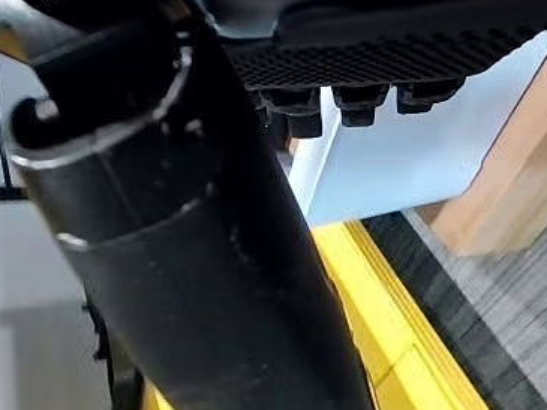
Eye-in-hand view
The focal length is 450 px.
Q: How far apart, point to point, are pixel [216, 238] and pixel [319, 60] (mm)? Just the number.
A: 33
Q: How far apart, point to point, are pixel [60, 208] and pixel [114, 24] (mm)? Just the number.
A: 25
Q: What's the camera's distance to pixel [206, 184] (mm)? Just the number.
A: 65
Q: What's the camera depth reading for pixel [114, 24] (mm)? Just the number.
A: 58
Q: From the camera, how far is pixel [15, 39] (mm)? Just the number.
A: 58
Q: Tell me how far into the scene pixel [277, 376] sits, measured from the camera. In mm, please. Just the number.
A: 79
